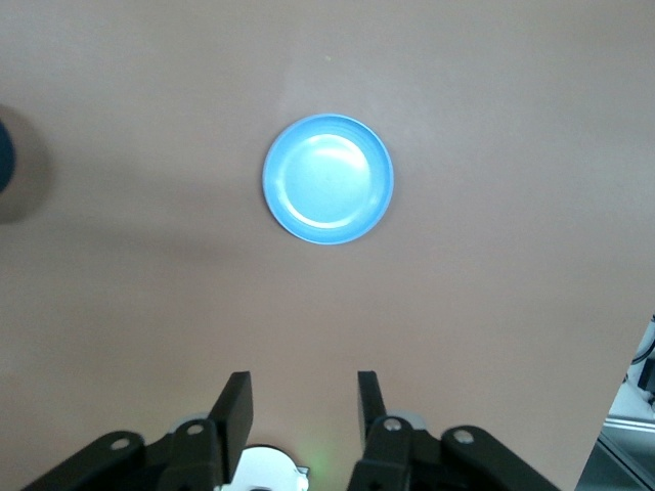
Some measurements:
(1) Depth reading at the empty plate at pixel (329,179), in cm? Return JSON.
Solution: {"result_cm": 61.8}
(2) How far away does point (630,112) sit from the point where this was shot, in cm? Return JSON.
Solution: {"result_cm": 64.3}
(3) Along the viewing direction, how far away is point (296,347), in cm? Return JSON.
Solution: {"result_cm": 68.9}
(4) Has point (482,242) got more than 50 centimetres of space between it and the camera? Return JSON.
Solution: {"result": true}
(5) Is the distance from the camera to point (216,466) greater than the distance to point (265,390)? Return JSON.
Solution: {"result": false}
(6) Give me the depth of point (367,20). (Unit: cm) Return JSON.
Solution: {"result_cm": 57.2}
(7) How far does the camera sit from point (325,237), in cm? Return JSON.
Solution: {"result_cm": 63.0}
